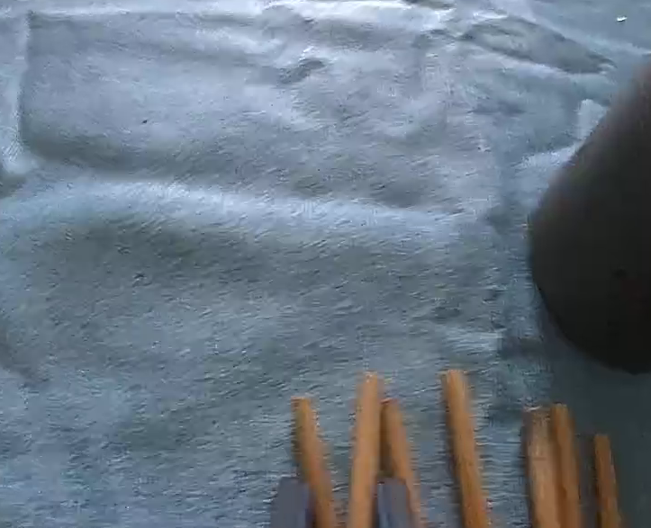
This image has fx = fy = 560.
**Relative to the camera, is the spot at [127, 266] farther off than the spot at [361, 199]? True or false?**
False.

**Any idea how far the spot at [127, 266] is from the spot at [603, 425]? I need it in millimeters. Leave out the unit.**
146

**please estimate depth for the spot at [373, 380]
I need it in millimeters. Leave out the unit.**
142

